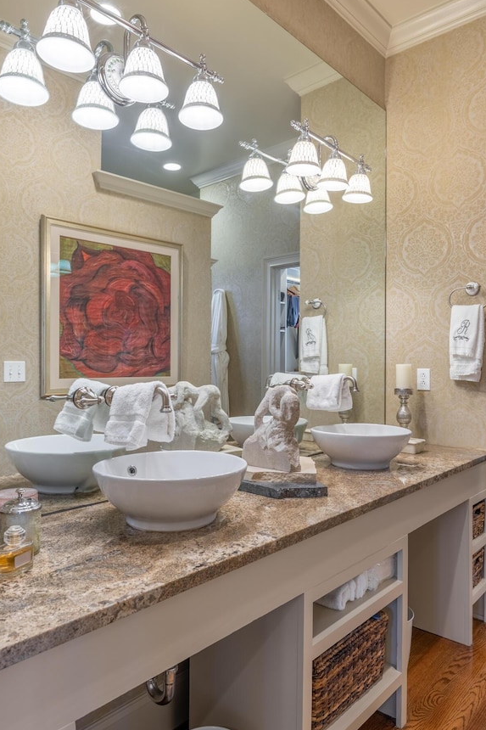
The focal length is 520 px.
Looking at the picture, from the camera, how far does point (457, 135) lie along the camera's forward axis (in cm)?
248

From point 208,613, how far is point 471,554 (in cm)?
159

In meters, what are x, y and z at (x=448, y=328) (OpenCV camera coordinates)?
(0.99, -0.17, 2.50)

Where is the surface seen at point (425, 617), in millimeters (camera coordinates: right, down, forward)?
(828, 1146, 2363)

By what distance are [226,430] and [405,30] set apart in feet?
7.42

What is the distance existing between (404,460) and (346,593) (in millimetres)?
765

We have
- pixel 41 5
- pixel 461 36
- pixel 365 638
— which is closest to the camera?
pixel 41 5

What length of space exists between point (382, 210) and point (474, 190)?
1.53ft

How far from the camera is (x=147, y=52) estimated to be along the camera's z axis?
5.12ft

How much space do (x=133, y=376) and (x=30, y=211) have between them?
0.55 metres

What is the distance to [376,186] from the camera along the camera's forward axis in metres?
2.70

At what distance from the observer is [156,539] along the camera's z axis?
1.17 metres

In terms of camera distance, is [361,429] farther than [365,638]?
Yes

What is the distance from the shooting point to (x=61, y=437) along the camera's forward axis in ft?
4.84

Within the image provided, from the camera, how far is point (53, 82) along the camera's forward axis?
1387mm

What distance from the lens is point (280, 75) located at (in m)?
2.12

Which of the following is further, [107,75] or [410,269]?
[410,269]

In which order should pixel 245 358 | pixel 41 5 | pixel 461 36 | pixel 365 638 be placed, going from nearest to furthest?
pixel 41 5 < pixel 365 638 < pixel 245 358 < pixel 461 36

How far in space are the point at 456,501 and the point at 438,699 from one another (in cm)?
72

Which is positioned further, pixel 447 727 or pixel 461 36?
pixel 461 36

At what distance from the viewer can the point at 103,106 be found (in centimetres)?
151

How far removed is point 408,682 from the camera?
2.01 metres

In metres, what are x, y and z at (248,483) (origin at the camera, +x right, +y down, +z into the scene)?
(0.02, 0.37, 1.61)
